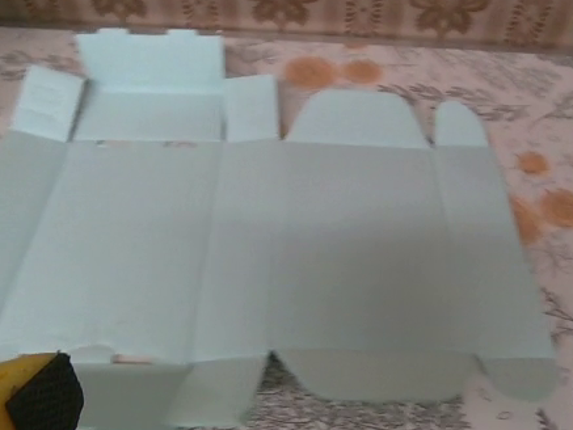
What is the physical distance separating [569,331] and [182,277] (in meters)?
0.207

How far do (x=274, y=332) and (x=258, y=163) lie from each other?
0.381ft

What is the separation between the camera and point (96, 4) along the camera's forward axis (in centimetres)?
44.5

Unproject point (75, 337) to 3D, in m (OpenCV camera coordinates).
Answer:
(-0.105, 0.061, 0.269)

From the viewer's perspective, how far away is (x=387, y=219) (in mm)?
305

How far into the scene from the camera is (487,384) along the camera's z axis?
0.246 meters

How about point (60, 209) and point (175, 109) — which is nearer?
point (60, 209)

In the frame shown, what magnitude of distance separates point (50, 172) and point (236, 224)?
12.8 cm

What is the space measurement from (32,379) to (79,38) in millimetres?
305

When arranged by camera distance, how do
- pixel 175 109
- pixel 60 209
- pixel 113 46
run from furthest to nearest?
pixel 175 109 → pixel 113 46 → pixel 60 209

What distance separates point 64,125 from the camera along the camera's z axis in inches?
13.75

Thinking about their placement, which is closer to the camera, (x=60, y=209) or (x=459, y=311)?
(x=459, y=311)

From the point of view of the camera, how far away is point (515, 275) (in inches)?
11.03

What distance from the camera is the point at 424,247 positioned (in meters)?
0.293

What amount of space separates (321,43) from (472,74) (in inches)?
4.83

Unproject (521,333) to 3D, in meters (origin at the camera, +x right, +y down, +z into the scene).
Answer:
(0.122, 0.061, 0.261)

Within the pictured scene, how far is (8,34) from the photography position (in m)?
0.424

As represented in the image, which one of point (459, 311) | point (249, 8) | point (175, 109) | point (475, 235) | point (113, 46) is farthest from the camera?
point (249, 8)

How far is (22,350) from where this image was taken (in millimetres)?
265

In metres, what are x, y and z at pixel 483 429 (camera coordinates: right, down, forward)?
(0.091, 0.098, 0.235)

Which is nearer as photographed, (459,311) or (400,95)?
(459,311)

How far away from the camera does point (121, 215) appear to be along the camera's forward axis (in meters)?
0.313

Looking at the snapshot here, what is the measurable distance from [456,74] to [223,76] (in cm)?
17.9
